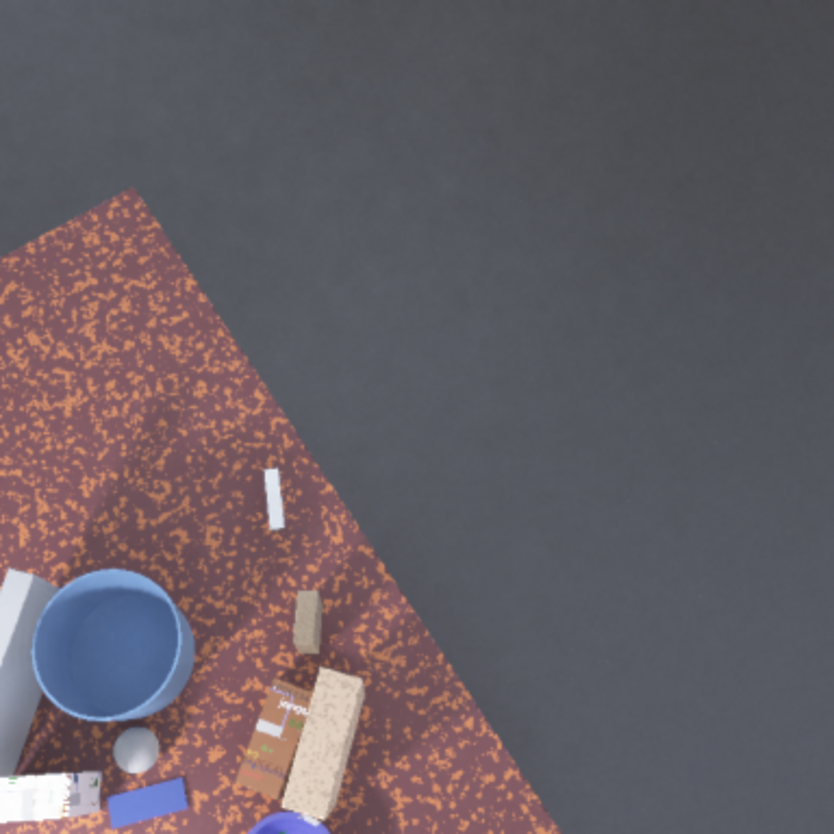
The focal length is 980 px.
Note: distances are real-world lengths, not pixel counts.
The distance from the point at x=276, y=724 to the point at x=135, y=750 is 126 millimetres.
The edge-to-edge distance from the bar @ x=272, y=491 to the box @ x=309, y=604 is 76 millimetres.
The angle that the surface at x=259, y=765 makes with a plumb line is 90°.
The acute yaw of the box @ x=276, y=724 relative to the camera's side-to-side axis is 71°.
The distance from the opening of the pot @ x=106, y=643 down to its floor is 92 millimetres.
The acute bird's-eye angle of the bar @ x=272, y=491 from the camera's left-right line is 81°.
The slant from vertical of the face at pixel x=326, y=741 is 90°.
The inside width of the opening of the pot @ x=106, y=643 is 122 millimetres.
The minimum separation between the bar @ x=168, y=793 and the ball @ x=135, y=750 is 17 millimetres.
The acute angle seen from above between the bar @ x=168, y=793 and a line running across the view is 15°.
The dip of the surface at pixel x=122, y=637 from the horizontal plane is 0°.
